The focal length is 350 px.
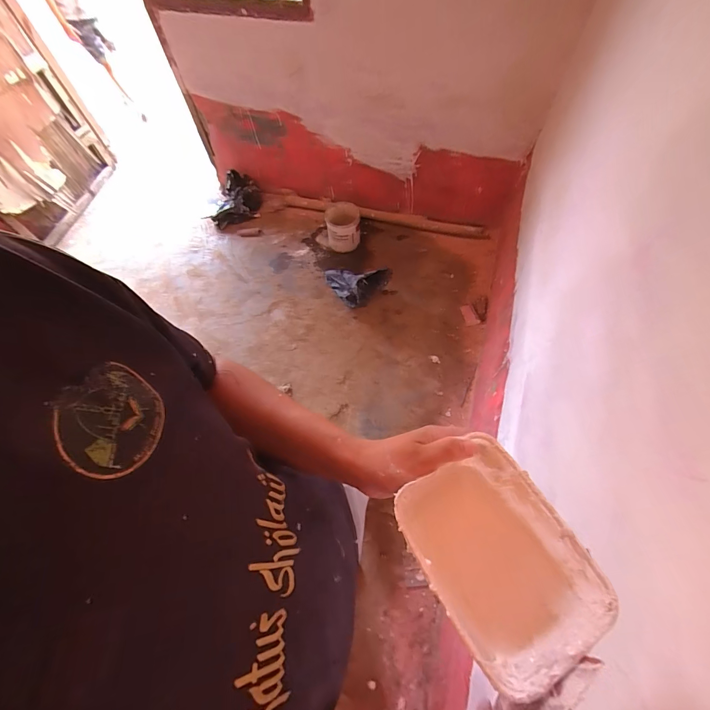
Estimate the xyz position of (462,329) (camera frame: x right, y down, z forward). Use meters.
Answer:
(0.533, -0.128, 1.754)

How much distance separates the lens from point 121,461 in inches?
7.04

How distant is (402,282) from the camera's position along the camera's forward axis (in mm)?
1932

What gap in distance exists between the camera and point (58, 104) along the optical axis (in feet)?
6.367

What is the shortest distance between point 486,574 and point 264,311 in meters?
1.692

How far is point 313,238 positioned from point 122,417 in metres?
1.986

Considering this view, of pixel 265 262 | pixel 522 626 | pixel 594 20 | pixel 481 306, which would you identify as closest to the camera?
pixel 522 626

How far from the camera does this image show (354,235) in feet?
6.266

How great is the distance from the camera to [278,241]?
205.4cm

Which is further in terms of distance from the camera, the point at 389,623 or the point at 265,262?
the point at 265,262

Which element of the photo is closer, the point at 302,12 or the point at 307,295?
the point at 302,12

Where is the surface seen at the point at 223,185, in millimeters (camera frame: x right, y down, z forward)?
(-804, -1031, 2162)

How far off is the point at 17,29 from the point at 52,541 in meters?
2.580

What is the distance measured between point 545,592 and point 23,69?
2.813 m

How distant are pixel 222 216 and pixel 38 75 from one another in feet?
3.502

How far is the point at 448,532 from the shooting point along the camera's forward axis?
0.359 meters

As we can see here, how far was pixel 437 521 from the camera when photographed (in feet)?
1.190

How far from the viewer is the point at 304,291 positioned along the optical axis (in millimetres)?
1912

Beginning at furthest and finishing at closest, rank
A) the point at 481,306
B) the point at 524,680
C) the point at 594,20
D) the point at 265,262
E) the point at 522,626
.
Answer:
the point at 265,262
the point at 481,306
the point at 594,20
the point at 522,626
the point at 524,680

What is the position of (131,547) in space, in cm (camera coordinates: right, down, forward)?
(-20.7, 17.8, 32.8)

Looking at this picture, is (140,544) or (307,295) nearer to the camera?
(140,544)

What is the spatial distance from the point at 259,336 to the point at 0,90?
5.583ft

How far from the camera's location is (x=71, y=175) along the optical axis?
213.7 cm
